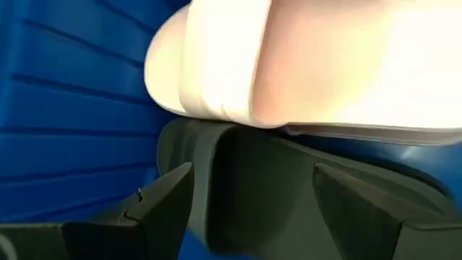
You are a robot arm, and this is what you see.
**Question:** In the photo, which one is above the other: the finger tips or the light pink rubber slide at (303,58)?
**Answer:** The light pink rubber slide at (303,58)

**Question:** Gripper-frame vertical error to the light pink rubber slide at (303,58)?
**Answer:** 0.049 m up

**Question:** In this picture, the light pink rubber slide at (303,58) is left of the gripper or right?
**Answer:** right

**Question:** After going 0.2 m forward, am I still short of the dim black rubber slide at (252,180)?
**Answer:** No

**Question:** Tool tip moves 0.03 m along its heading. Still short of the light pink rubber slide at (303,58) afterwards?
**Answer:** Yes

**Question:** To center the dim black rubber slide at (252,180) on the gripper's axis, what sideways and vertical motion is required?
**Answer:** 0.007 m right; 0.057 m down

